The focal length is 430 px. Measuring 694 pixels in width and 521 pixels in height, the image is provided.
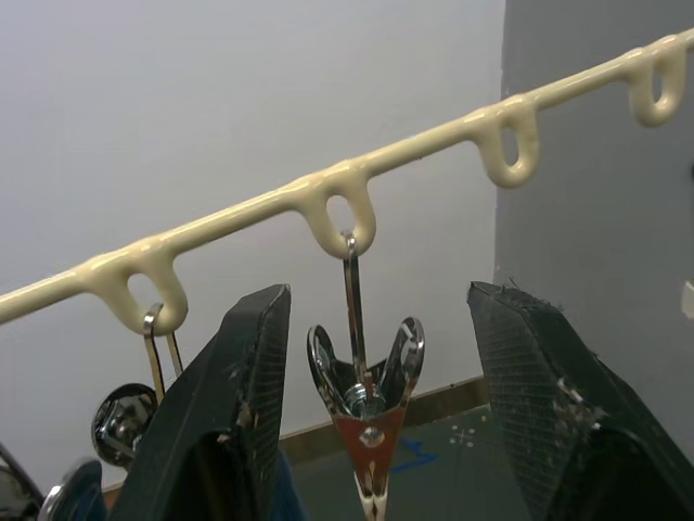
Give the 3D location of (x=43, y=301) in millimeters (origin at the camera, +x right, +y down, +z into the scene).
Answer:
(-74, 10, 102)

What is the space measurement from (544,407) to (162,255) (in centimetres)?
8.7

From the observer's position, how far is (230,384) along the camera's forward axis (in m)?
0.065

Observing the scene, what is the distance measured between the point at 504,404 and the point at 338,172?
64mm

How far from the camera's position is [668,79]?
0.114 m

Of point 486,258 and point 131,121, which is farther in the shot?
point 486,258

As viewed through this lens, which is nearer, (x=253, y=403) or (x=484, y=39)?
(x=253, y=403)

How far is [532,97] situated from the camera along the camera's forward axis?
0.313 feet

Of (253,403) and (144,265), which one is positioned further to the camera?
(144,265)

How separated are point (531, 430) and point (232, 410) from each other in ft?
0.160

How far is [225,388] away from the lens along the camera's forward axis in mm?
65

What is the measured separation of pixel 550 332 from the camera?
73 millimetres

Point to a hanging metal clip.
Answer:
(364,433)

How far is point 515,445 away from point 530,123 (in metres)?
0.067

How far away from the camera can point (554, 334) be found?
7.2 cm

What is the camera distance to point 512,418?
0.076 metres

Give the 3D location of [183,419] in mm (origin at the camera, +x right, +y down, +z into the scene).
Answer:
(-24, 24, 63)

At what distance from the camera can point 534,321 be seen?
0.075 m
